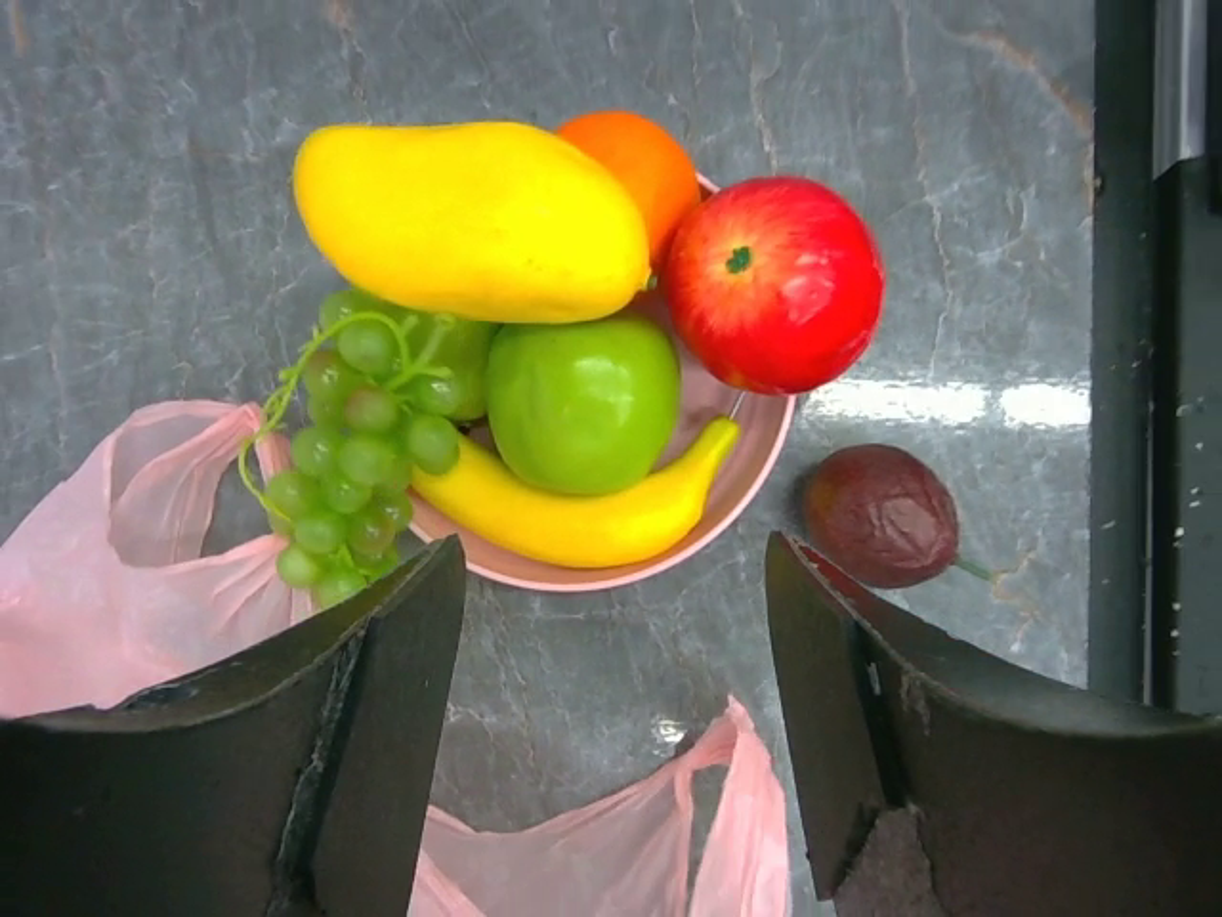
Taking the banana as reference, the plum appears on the right side in the photo.
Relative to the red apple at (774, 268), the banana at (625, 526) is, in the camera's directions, 4.9 cm to the left, 9.0 cm down and 5.7 cm forward.
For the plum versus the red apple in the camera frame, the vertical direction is down.
